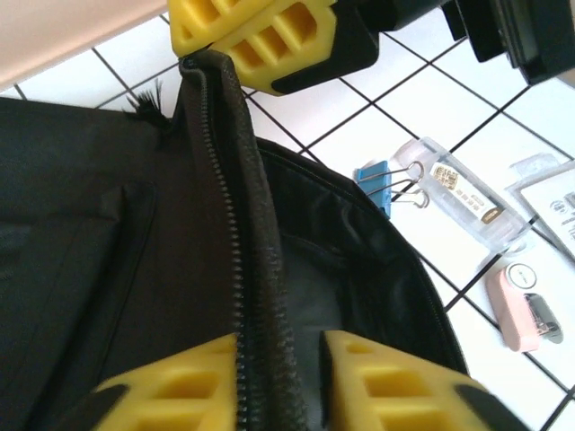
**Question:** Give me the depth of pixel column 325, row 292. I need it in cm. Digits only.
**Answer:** 26.5

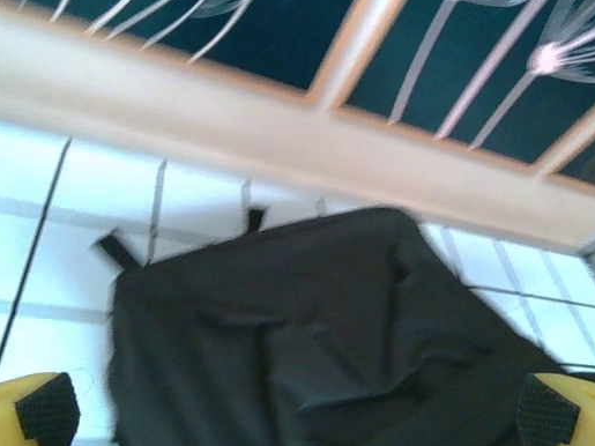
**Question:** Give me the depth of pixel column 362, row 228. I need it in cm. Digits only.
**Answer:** 42.3

